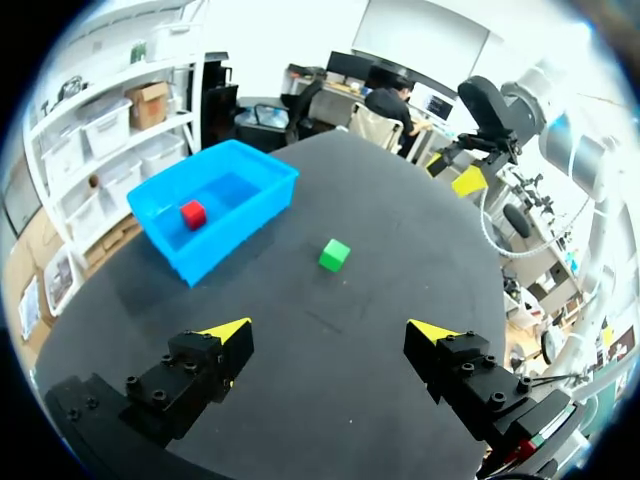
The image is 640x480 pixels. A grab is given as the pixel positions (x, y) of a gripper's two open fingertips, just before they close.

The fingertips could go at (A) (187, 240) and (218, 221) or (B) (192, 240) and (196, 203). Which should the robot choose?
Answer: B

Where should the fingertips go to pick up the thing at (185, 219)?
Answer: [[175, 234], [211, 207]]

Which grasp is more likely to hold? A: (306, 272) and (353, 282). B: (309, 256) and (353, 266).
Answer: B

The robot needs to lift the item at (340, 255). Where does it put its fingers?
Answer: [[317, 250], [347, 268]]

